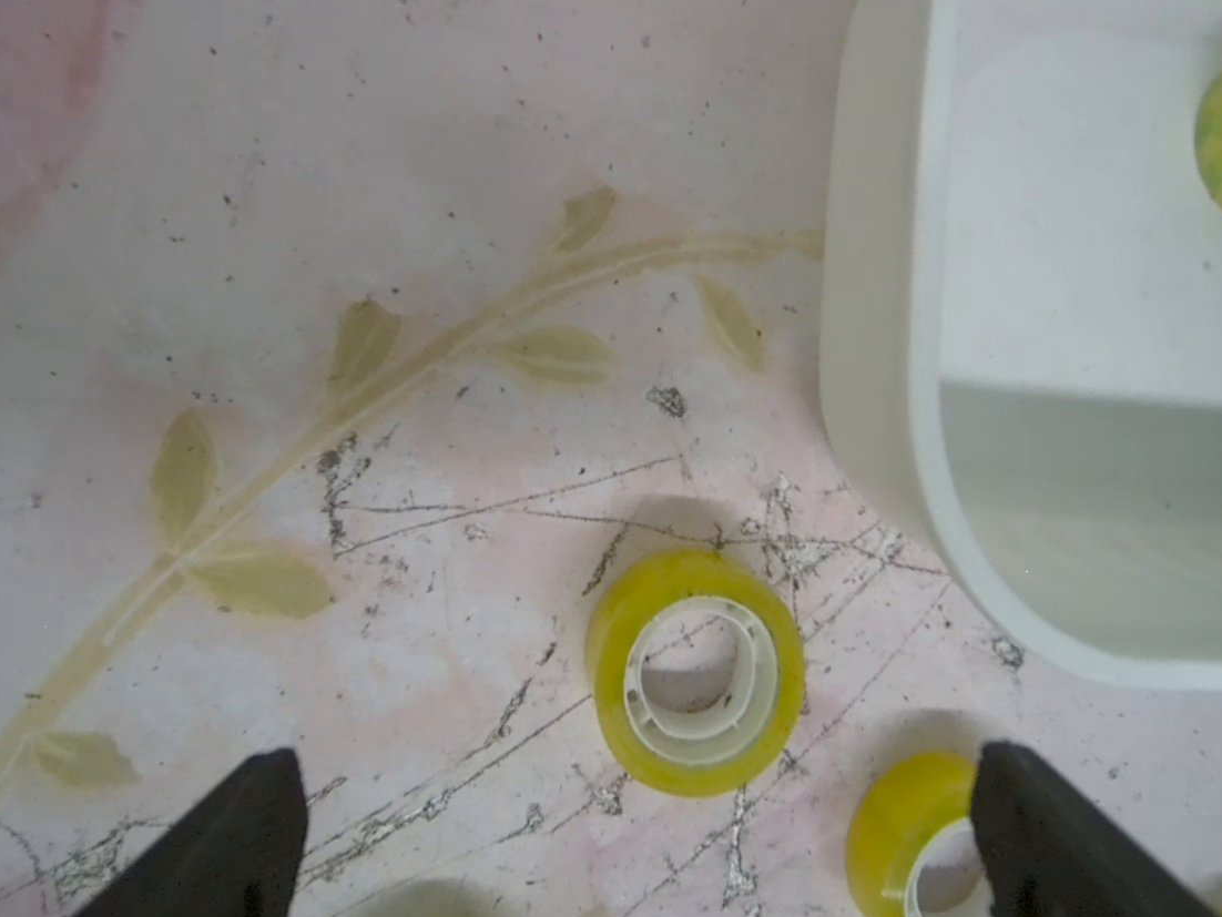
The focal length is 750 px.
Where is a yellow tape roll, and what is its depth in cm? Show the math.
Position in the image: (685, 752)
Edges: (593, 691), (802, 651)
Size in the image = √((802 − 593)² + (691 − 651)²) = 213 px
Actual size ≈ 4.7 cm
Depth = focal length × actual size ÷ size in the image = 750 × 4.7 ÷ 213 = 16.5 cm
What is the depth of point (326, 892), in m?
0.167
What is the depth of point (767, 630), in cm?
16.7
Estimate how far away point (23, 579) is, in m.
0.155
